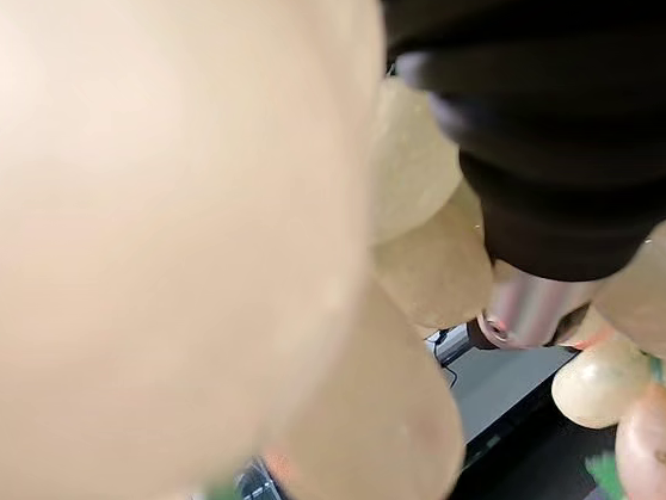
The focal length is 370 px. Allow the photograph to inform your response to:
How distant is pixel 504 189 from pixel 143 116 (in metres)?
0.06

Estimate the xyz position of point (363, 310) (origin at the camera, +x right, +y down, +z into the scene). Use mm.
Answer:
(4, 9, 53)

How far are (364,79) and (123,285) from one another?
0.200ft

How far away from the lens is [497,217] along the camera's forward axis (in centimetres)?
7.8

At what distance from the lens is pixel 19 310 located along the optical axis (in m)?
0.04

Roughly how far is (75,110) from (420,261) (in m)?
0.06

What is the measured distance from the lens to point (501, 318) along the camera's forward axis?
3.28 inches

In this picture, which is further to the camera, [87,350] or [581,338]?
[581,338]

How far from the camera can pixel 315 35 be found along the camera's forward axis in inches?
2.78

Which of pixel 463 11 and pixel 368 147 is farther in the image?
pixel 368 147

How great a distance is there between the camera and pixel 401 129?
8.8 cm

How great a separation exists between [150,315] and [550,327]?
0.271 ft

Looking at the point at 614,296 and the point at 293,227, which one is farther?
the point at 614,296

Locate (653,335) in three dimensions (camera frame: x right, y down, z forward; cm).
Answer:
(7.5, 2.0, 8.7)

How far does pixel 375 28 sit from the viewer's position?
0.296ft

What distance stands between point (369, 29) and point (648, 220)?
70mm

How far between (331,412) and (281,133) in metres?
0.04

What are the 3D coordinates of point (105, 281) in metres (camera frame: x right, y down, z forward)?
(-0.026, 0.004, 0.043)

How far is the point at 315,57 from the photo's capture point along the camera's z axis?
0.211 feet

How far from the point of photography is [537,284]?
75mm

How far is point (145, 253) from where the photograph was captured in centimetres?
4.5
